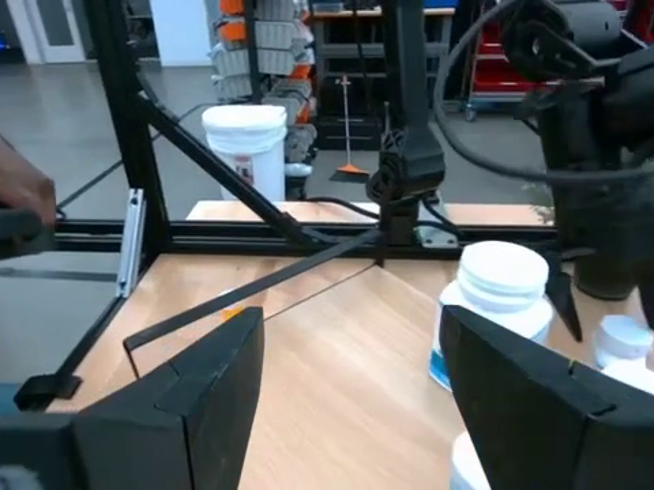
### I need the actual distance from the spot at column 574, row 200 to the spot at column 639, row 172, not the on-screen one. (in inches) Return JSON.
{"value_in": 2}

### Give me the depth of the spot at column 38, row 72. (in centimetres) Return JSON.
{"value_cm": 510}

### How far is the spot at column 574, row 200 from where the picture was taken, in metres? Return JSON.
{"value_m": 0.35}

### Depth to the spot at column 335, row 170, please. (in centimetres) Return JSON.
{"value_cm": 307}

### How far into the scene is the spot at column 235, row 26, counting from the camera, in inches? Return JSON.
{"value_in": 92}

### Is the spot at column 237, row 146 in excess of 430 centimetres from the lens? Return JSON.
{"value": false}

